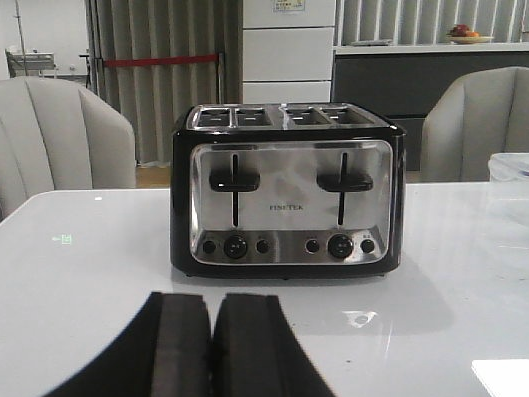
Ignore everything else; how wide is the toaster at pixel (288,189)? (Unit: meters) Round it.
approximately 0.25 meters
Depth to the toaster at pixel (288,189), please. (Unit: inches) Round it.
approximately 21 inches
